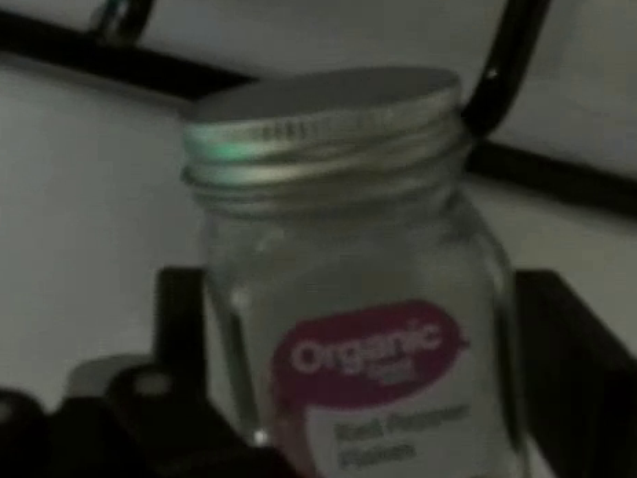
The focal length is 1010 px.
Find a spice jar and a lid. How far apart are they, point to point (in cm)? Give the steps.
Spice jar: pixel (357, 259), depth ≈ 13.8 cm
Lid: pixel (319, 124), depth ≈ 13.4 cm
Offset across the image ≈ 1.9 cm
Depth offset = 13.8 - 13.4 = 0.4 cm
Total distance = √(offset across the image² + depth offset²) = √(1.9² + 0.4²) = 1.9 cm
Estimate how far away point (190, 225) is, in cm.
17.7
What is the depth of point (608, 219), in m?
0.19
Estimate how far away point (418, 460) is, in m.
0.14
